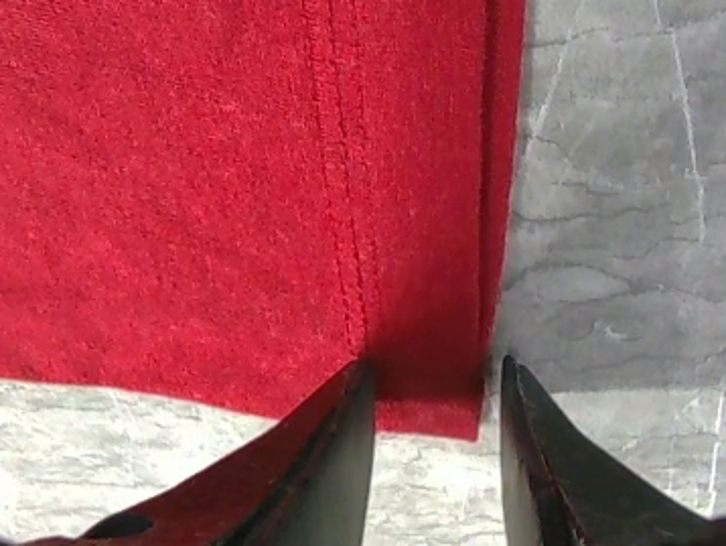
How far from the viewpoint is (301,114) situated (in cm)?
12.0

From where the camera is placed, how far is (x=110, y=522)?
81 mm

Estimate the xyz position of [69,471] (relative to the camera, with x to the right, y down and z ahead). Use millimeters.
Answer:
(-73, 50, 210)

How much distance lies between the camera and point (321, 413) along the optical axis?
0.118 m

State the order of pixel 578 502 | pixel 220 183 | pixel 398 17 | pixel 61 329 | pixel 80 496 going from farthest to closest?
pixel 80 496, pixel 61 329, pixel 220 183, pixel 398 17, pixel 578 502

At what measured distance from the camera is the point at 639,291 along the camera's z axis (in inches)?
5.02

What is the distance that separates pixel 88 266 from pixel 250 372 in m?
0.036

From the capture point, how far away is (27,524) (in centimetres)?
23.6

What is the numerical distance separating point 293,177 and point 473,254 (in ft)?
0.102

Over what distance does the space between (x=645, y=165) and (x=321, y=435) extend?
0.195 ft

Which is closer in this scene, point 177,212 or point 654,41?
point 654,41

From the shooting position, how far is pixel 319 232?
13.4 centimetres

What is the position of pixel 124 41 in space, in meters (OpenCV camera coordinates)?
(-0.034, -0.033, 0.119)

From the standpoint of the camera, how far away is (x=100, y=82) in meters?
0.125

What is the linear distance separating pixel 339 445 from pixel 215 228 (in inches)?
1.80

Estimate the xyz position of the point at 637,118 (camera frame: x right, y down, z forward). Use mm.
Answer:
(38, -21, 107)

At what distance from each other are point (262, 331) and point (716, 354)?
8.4 centimetres

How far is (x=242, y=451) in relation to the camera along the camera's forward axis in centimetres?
10.3

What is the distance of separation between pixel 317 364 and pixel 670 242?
0.235ft

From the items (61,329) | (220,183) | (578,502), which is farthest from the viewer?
(61,329)

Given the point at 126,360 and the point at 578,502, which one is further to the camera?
the point at 126,360

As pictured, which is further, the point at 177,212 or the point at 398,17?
the point at 177,212

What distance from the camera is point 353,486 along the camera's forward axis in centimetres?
13.1
